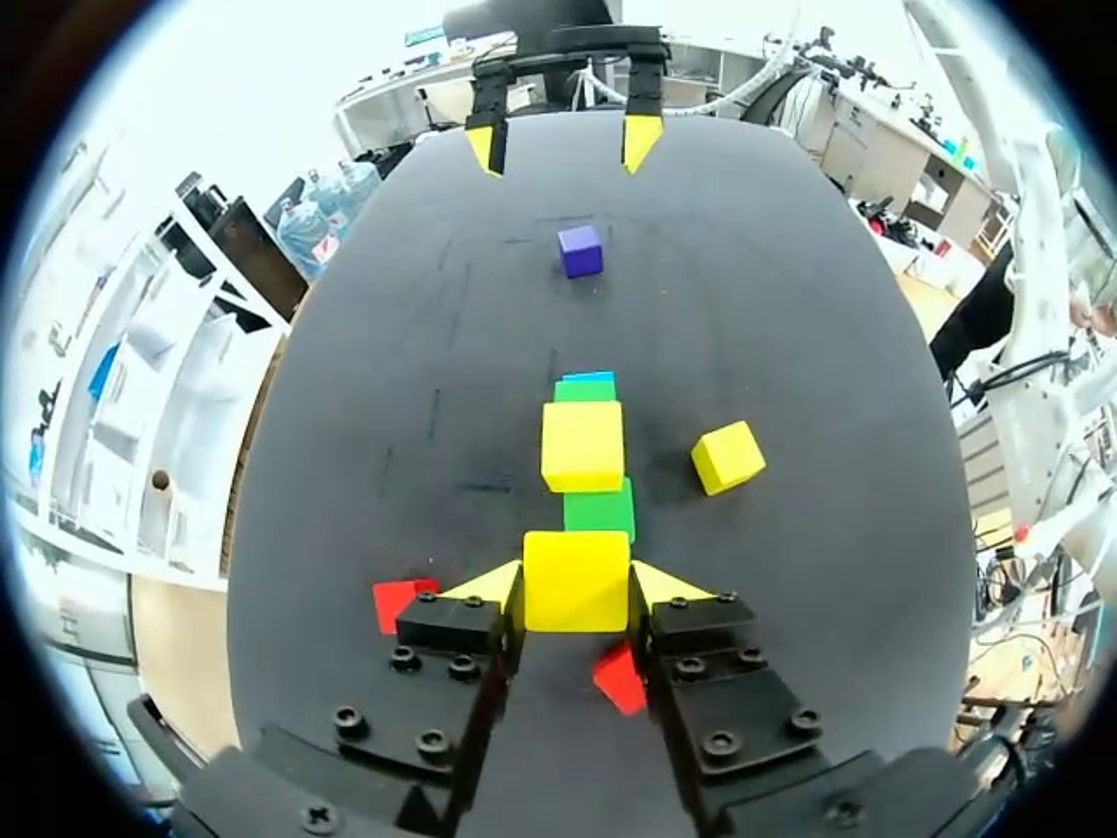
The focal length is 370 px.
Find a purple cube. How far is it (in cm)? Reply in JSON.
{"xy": [580, 243], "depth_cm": 26.7}
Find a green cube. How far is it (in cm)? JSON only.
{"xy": [587, 514], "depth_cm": 15.8}
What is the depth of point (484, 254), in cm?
31.6
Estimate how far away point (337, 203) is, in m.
1.36
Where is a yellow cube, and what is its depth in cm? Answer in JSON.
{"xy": [576, 571], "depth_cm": 10.3}
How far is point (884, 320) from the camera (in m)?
0.26
